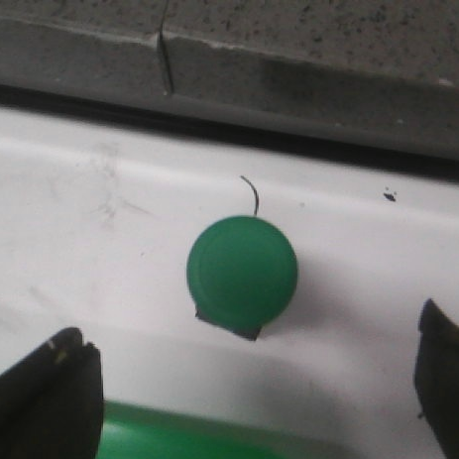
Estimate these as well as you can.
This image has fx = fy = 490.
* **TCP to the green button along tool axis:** 5 cm.
